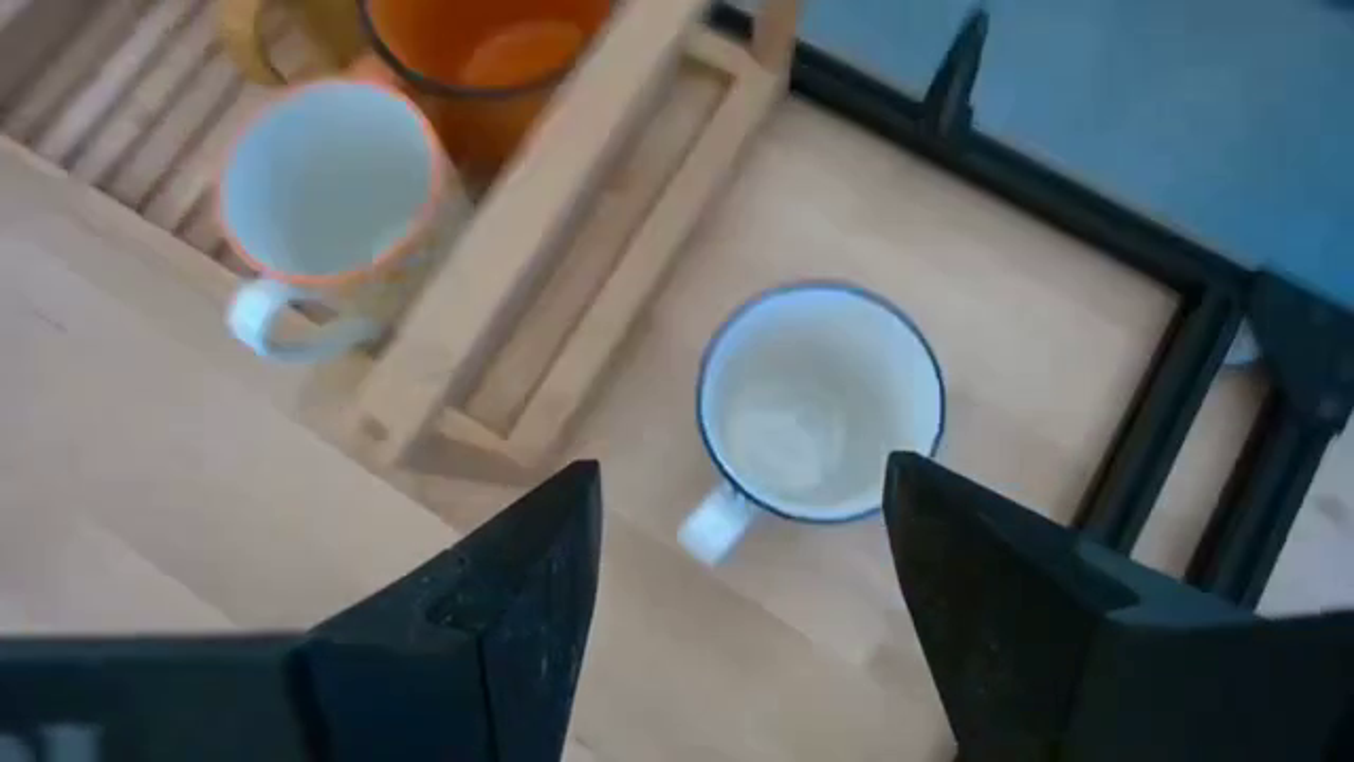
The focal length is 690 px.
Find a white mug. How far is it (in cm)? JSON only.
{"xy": [341, 191], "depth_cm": 27.2}
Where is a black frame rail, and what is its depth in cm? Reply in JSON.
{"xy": [1300, 324], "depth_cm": 32.7}
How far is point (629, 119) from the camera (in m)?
0.195
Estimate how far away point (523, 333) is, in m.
0.351
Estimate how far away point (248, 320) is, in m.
0.257
